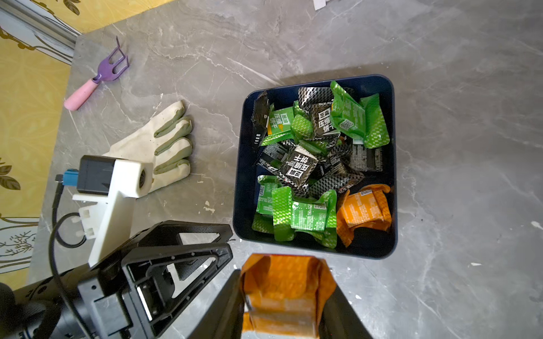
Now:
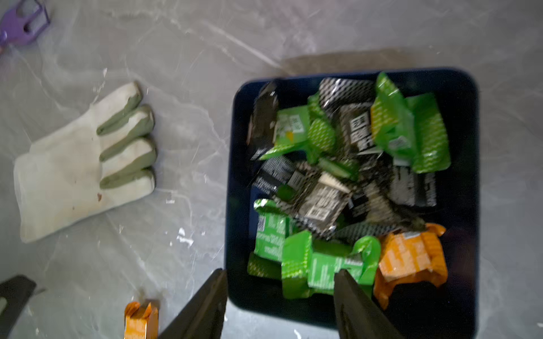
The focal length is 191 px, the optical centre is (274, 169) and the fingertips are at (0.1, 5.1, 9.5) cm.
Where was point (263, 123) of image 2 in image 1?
[259, 116]
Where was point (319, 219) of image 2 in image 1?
[295, 177]
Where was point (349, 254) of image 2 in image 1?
[317, 202]
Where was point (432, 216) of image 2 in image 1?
[379, 178]
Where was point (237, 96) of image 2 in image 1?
[245, 102]
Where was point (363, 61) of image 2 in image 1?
[335, 76]
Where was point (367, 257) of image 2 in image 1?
[329, 204]
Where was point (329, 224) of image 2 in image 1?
[303, 181]
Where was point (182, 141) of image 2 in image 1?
[210, 139]
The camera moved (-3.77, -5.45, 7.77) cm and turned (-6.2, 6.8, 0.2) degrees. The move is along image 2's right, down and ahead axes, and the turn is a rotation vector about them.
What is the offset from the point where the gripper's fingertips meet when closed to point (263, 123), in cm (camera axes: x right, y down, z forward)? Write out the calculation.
Same point in image 1: (259, 116)
Lens distortion: small, but non-square pixels can throw off triangulation
Depth ≈ 15.6 cm
Right of the camera ≈ -0.9 cm
Down from the camera ≈ -3.5 cm
From the fingertips = (right, down, depth) - fingertips = (-0.9, -3.5, 15.6) - (0.1, 5.1, 9.5) = (-1.0, -8.6, 6.1) cm
Is that point where the fingertips would close? no
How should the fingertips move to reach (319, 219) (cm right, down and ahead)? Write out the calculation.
Same point in image 1: (295, 177)
Lens distortion: small
Corrected for the turn = (295, 177) rotated by (6.2, -6.8, -0.2) degrees = (272, 156)
Disparity in y = 156 - 219 = -63 px
Pixels from centre = 156 - 169 = -13 px
Depth = (focal length * move down - pixels from centre * move ahead) / disparity = (191 * (-5.45) - (-13) * 7.77) / (-63) = (-1040.95 - (-101.01)) / (-63) = -939.94 / (-63) = 14.9 cm
Right of the camera ≈ 3.5 cm
Down from the camera ≈ 3.6 cm
From the fingertips = (right, down, depth) - fingertips = (3.5, 3.6, 14.9) - (0.1, 5.1, 9.5) = (3.4, -1.5, 5.4) cm
Is that point where the fingertips would close? no
